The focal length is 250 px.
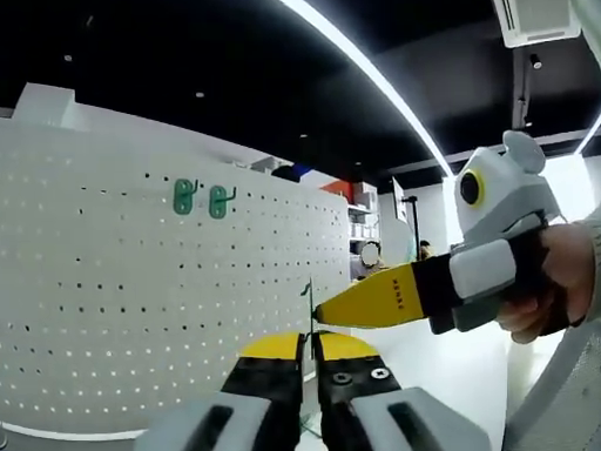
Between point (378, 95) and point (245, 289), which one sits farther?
point (378, 95)

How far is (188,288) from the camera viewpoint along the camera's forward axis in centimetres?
27.6

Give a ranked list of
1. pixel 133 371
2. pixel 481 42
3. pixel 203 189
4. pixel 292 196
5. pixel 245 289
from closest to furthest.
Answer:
pixel 133 371
pixel 203 189
pixel 245 289
pixel 292 196
pixel 481 42

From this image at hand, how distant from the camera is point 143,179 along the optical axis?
0.796 feet

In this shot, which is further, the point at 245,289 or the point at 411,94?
the point at 411,94

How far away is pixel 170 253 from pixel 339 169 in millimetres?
4770

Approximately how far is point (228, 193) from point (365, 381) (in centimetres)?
30.4

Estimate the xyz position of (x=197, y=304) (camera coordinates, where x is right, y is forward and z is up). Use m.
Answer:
(-0.128, 0.282, -0.100)

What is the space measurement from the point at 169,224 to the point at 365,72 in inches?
90.15

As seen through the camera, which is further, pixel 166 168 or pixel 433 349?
pixel 433 349

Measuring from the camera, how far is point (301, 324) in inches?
16.25

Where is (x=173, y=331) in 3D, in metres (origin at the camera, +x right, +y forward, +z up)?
(-0.153, 0.251, -0.129)

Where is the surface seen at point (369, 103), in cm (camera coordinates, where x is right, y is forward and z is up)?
(91.3, 294.2, 161.3)

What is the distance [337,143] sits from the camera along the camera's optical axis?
3931 millimetres

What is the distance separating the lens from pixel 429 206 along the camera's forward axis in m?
5.351

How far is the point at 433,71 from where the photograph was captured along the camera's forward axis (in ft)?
7.061

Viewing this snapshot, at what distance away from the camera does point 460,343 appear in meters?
0.462

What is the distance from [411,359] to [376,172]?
510.9 centimetres

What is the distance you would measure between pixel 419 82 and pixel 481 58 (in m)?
0.906

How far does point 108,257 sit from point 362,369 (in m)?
0.263

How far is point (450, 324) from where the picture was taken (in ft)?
0.392

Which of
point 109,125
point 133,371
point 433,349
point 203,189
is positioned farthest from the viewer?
point 109,125

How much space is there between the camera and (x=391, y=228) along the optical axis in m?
4.631
